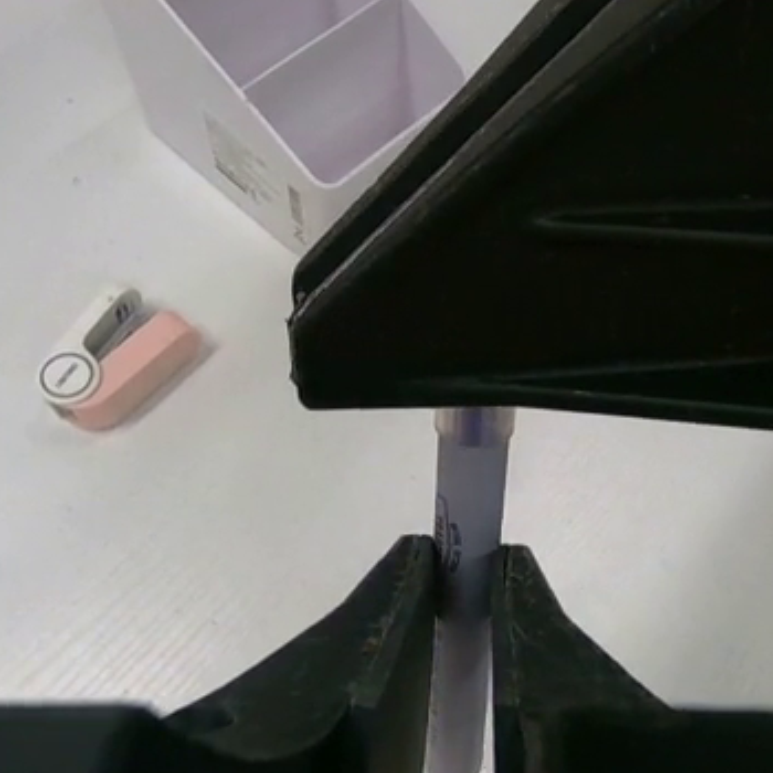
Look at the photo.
Question: How much length does the pink block have in centimeters? Just the number.
Answer: 6.3

Question: will need to grip the pink block, how wide is it
(in centimeters) Just the number.
Answer: 4.4

Question: Judging from the image, how far is the white box near (x=248, y=162) from the greyish pen near (x=464, y=471) in centimeters? Just the number.
Answer: 30.0

Question: Which has the larger depth value, the pink block or the greyish pen?
Answer: pink block

